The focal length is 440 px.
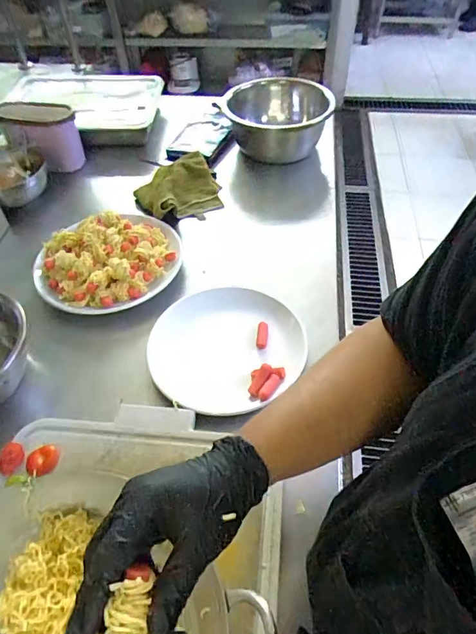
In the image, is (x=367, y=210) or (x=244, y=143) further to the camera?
(x=367, y=210)

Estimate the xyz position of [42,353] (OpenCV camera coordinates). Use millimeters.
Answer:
(-318, 59, 718)

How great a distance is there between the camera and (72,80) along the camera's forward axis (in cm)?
140.3

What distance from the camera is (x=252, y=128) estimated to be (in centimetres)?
94.8

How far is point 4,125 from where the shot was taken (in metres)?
1.145

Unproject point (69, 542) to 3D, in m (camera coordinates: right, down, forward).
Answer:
(-0.173, 0.232, 0.453)

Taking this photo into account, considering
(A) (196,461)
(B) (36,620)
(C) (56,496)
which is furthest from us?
(C) (56,496)

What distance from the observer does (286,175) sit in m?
1.021

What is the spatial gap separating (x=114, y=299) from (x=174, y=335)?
135mm

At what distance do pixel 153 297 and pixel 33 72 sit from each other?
160.3cm

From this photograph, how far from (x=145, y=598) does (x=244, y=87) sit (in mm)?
1022

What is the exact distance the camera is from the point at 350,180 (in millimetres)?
2271

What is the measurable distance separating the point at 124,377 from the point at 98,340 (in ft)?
0.246

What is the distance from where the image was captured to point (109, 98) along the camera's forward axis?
1211 millimetres

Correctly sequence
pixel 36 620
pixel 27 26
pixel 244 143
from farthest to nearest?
pixel 27 26 → pixel 244 143 → pixel 36 620

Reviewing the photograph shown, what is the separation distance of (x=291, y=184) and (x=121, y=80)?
23.46 inches

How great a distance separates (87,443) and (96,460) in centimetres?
2.6

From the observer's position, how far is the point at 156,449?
1.808 ft

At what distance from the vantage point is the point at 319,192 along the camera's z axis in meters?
1.127

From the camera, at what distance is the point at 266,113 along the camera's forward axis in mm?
1031

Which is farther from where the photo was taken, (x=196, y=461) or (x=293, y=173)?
(x=293, y=173)

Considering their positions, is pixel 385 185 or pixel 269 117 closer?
pixel 269 117

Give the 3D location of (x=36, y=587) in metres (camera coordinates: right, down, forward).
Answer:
(-0.193, 0.259, 0.422)
